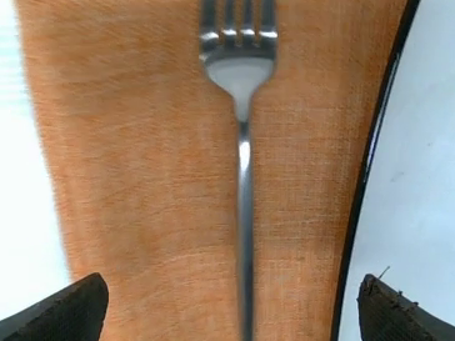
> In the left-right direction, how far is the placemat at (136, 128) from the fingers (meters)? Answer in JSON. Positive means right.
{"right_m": -0.034}
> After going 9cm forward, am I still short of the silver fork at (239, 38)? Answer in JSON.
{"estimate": false}
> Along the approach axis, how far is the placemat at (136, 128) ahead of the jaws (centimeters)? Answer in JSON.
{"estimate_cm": 5.7}
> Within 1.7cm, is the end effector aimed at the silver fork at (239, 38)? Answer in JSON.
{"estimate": false}
